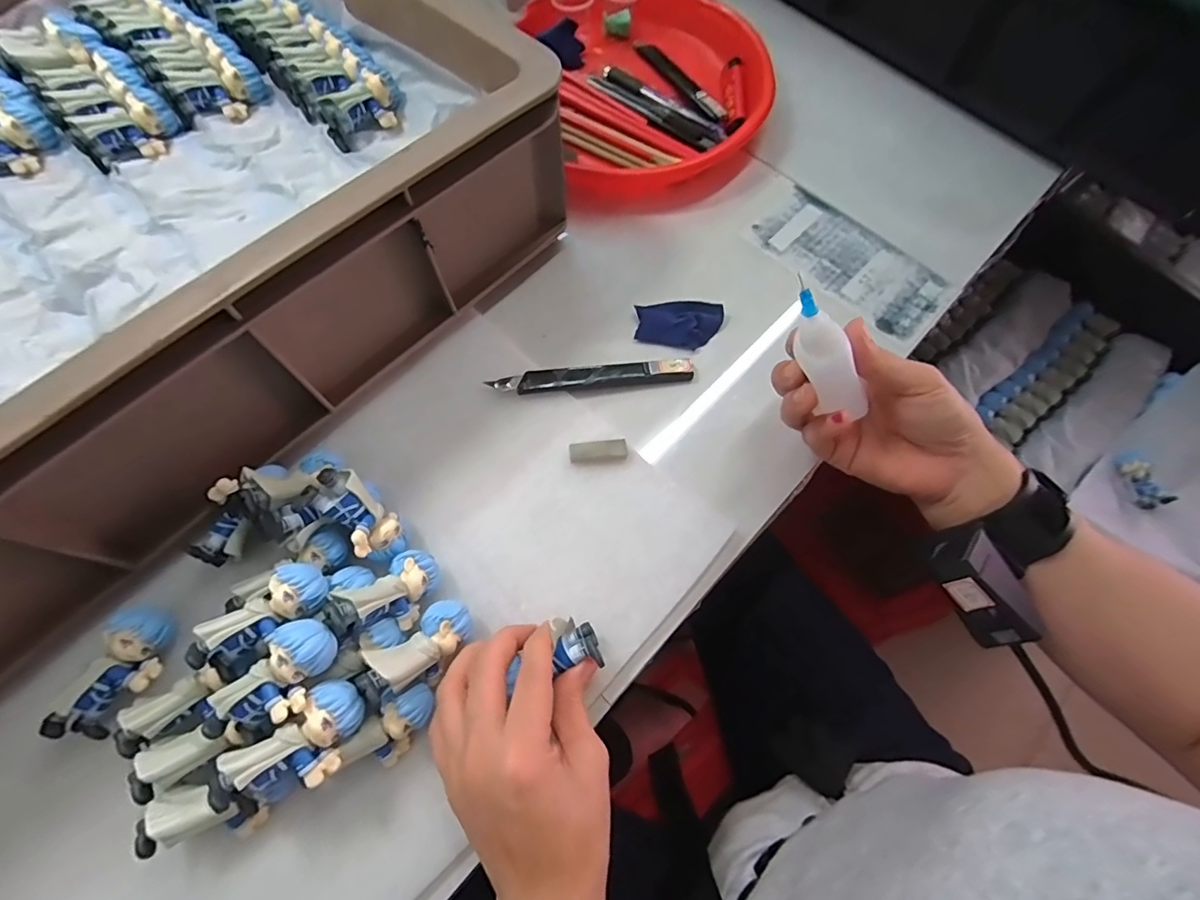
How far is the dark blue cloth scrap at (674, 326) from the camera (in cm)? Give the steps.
Edges: (637, 326), (721, 326)
True size across the view ≈ 6.1 cm
Size in the image = 721 − 637 = 84 px
Focal length ≈ 520 px
Distance from the camera = focal length × true size / size in the image = 520 × 6.1 / 84 = 37.8 cm
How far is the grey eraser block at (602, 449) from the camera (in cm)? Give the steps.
Edges: (569, 454), (628, 449)
True size across the view ≈ 3.8 cm
Size in the image = √((628 − 569)² + (454 − 449)²) = 59 px
Distance from the camera = focal length × true size / size in the image = 520 × 3.8 / 59 = 33.5 cm
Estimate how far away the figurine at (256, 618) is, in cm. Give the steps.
Edges: (193, 670), (317, 566)
True size across the view ≈ 8.1 cm
Size in the image = √((317 − 193)² + (670 − 566)²) = 162 px
Distance from the camera = focal length × true size / size in the image = 520 × 8.1 / 162 = 26.0 cm
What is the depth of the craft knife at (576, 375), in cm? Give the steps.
Edges: (487, 386), (695, 370)
True size across the view ≈ 14.2 cm
Size in the image = √((695 − 487)² + (386 − 370)²) = 209 px
Distance from the camera = focal length × true size / size in the image = 520 × 14.2 / 209 = 35.3 cm
